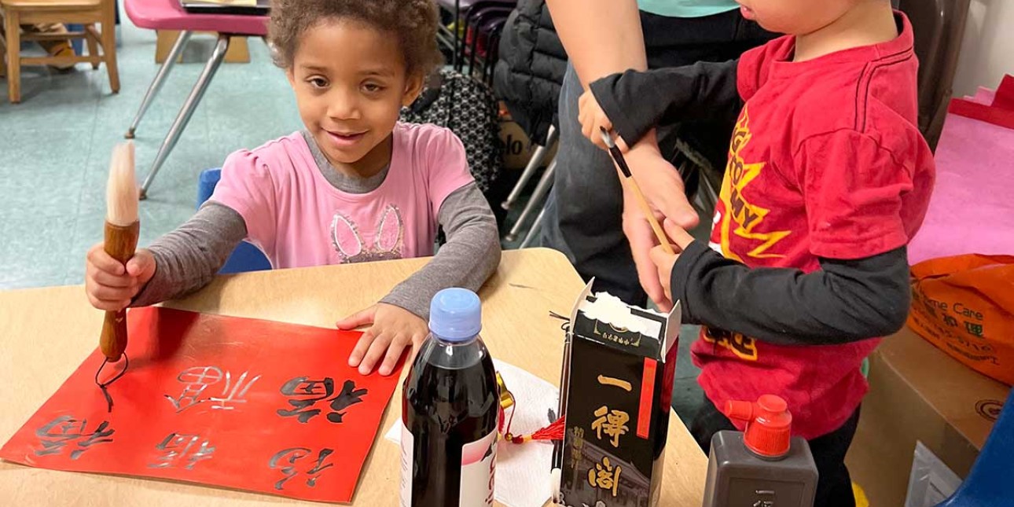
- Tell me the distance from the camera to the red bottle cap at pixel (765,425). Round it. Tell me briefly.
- It's 97 cm away.
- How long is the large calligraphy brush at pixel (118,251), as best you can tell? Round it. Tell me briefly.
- About 23 cm, I think.
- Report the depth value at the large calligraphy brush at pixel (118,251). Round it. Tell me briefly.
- That's 123 cm.
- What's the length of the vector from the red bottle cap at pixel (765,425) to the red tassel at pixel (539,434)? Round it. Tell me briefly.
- I'd say 23 cm.
